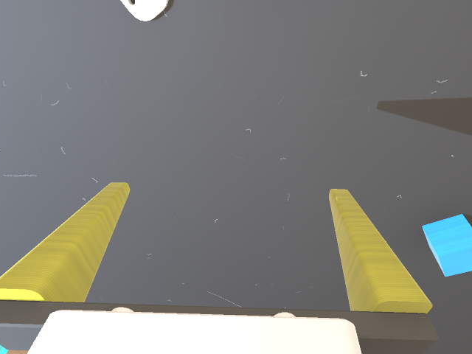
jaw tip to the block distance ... 0.226 m
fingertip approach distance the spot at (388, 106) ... 0.103 m
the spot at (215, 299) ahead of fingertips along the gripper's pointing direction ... 0.106 m
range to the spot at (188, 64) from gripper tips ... 0.115 m
